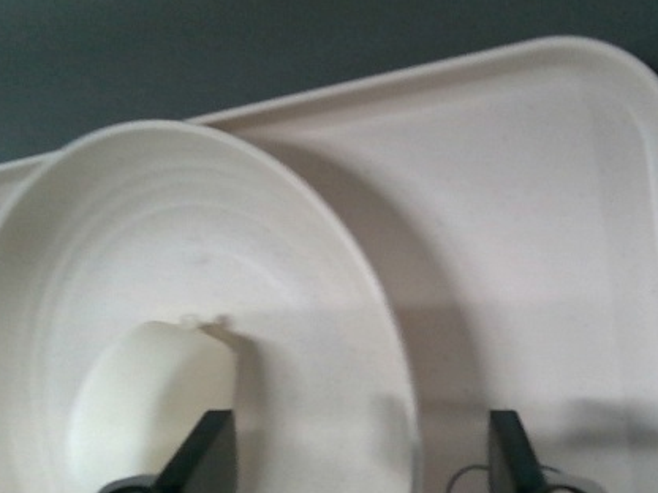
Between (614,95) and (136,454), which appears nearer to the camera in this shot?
(614,95)

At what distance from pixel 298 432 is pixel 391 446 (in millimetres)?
34

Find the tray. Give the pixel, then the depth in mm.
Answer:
[560,244], 171 mm

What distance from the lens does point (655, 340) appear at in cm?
15.9

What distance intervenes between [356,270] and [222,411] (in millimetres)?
63

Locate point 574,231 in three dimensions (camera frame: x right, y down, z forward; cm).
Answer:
(7.0, -0.4, 16.9)

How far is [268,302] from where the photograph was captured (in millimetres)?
216

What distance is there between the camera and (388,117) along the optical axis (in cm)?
19.6

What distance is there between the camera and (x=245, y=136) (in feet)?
0.725

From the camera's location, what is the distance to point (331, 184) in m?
0.205

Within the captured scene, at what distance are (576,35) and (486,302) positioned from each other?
3.26 inches

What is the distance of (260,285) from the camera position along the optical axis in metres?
0.218

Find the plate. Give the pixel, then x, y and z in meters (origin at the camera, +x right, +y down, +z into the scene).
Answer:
(195, 244), at (-0.048, -0.001, 0.229)

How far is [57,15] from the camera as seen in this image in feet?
0.877

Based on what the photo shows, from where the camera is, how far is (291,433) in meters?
0.212

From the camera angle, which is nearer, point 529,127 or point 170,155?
point 529,127

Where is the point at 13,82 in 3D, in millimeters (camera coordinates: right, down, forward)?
(-138, -72, 280)

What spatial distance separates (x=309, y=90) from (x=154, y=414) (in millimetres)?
116

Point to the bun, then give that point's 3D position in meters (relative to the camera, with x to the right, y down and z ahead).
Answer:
(138, 410), at (-0.058, 0.050, 0.194)

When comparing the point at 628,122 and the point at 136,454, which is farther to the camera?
the point at 136,454
